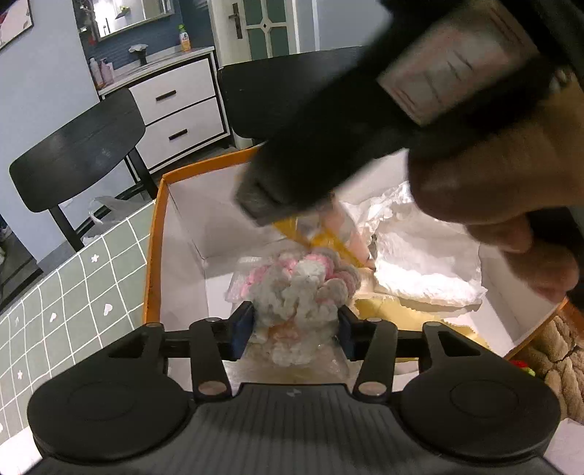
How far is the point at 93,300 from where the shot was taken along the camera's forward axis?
0.264 meters

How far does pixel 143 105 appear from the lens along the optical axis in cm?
135.7

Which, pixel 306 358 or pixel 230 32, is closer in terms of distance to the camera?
pixel 306 358

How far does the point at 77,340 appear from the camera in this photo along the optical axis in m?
0.229

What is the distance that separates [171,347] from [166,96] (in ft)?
5.972

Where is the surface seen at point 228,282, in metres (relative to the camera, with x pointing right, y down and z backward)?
(-0.066, 0.040, -0.272)

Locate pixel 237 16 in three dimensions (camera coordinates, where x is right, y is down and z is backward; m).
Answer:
(-0.338, -1.391, -1.217)

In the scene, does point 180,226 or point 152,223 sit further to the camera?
point 180,226

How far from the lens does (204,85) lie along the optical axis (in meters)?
1.540

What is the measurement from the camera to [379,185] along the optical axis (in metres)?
0.283

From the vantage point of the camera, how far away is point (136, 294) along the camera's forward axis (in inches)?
10.56

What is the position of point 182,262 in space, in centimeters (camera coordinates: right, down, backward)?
(-8.8, 1.5, -20.5)

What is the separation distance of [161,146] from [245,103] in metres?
1.415

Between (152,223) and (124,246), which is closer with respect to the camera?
(152,223)

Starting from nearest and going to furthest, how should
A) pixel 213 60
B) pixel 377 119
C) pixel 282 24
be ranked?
pixel 377 119 → pixel 282 24 → pixel 213 60

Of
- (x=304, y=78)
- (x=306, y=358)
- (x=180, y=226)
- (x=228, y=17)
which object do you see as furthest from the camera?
(x=228, y=17)

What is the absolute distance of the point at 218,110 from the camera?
5.699 ft

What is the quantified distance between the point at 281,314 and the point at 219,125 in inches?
77.92

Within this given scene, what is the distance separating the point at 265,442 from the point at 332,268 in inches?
4.58

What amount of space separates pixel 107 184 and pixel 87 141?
108.4 cm

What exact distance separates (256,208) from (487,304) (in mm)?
269

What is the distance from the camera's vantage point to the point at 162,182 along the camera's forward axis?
0.203 m

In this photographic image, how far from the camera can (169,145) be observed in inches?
65.00
